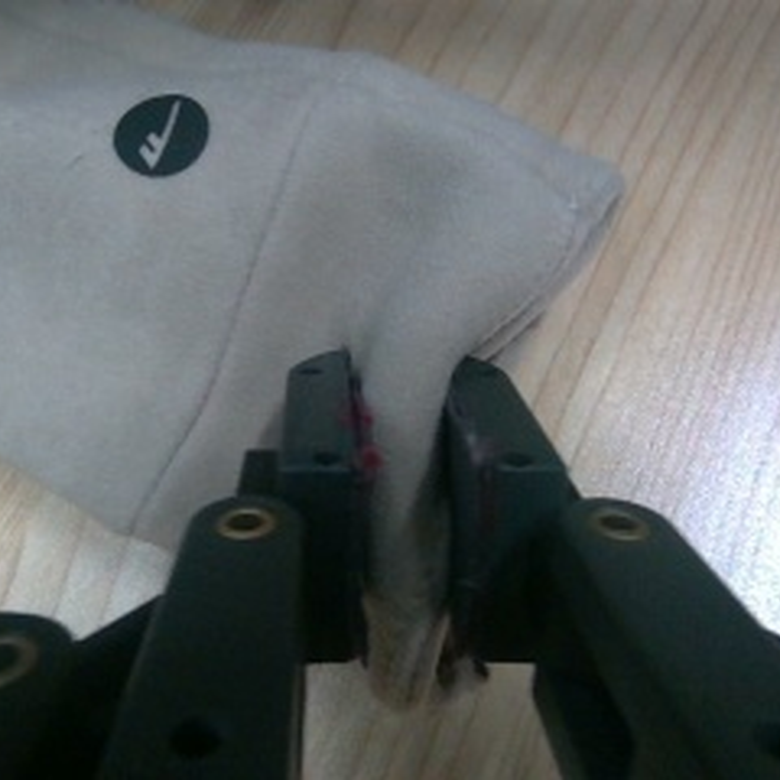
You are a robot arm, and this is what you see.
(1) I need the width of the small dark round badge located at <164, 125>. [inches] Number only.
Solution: 0.7
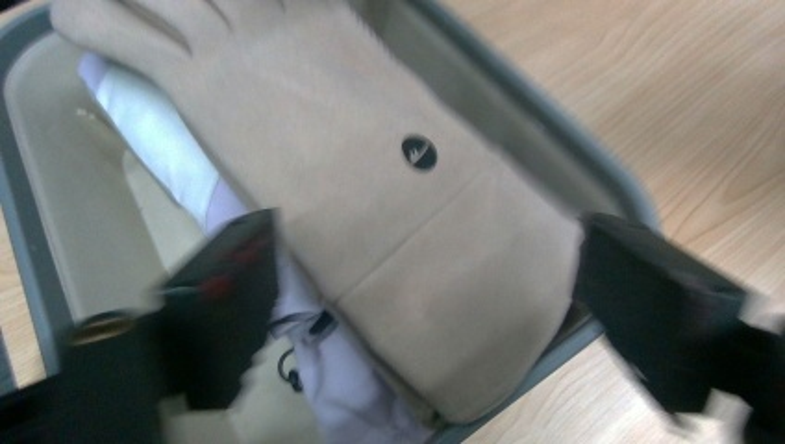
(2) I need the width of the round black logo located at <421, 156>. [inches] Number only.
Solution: 0.5
